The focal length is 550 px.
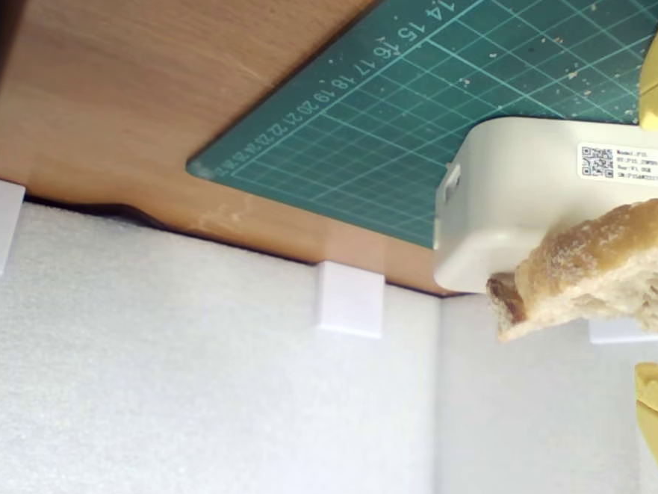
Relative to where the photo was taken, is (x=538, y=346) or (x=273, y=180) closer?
(x=273, y=180)

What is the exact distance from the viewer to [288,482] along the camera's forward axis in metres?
0.49

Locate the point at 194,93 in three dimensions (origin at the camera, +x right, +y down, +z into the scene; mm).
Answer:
(-66, -75, 272)

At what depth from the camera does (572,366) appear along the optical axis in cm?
47.4

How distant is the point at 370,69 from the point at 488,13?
5.5 cm

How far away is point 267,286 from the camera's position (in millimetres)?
512

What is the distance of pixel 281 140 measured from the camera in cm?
30.2

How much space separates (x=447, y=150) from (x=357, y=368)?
0.31 m

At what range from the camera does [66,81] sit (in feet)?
0.90

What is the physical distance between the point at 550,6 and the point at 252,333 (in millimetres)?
376

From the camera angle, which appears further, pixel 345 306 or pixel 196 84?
pixel 345 306

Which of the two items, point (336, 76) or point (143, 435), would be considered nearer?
point (336, 76)

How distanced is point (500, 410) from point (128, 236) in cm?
37.5

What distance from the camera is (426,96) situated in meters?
0.25

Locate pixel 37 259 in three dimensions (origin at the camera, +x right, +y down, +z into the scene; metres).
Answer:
(-0.218, 0.010, 0.418)

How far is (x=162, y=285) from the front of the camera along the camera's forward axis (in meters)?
0.46

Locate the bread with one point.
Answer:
[615, 270]

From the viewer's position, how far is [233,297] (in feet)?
1.61
